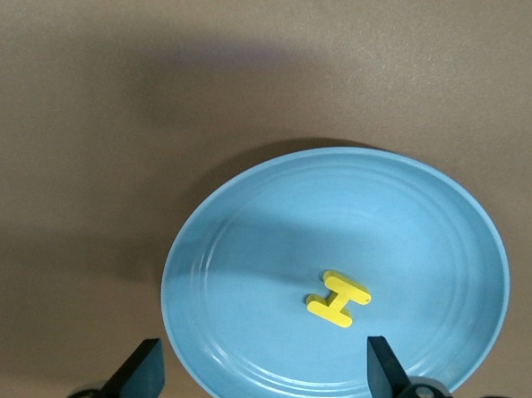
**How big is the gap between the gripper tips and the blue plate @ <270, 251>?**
I'd put it at 56 millimeters.

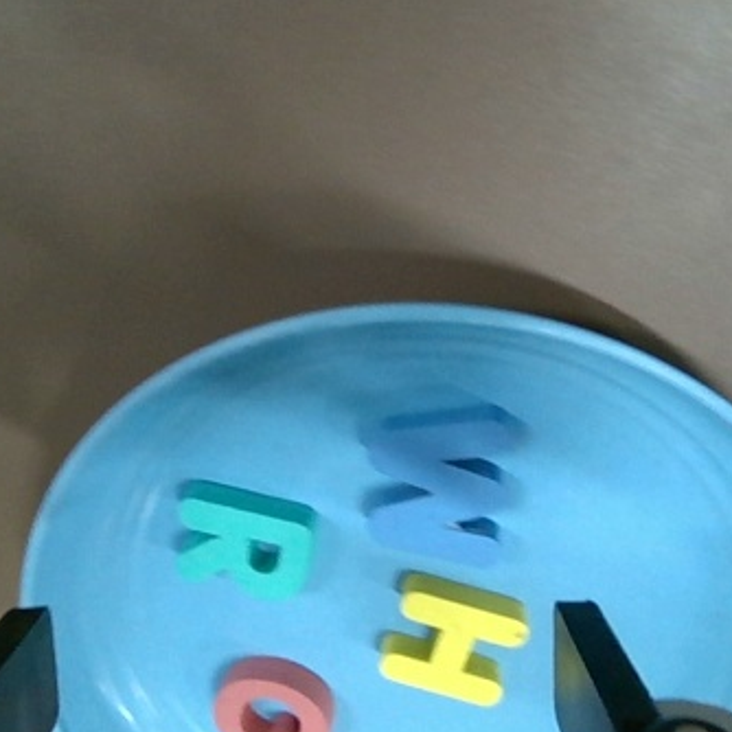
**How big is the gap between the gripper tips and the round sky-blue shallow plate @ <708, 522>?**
I'd put it at 94 millimeters.

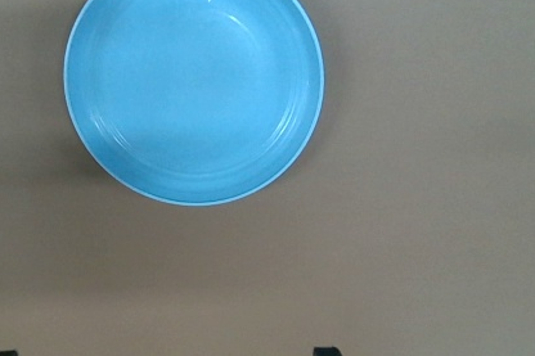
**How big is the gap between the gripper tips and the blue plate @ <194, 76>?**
I'd put it at 266 millimeters.

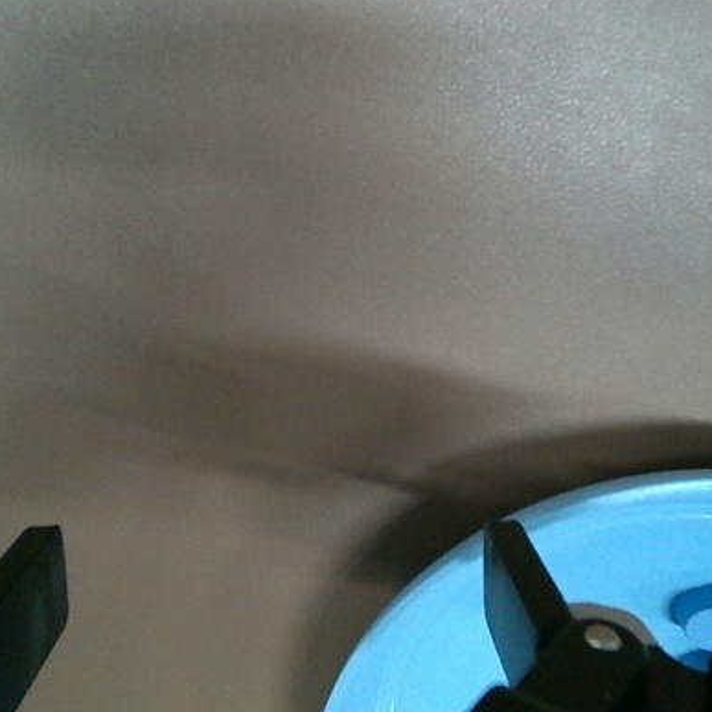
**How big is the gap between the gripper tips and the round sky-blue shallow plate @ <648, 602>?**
I'd put it at 103 millimeters.

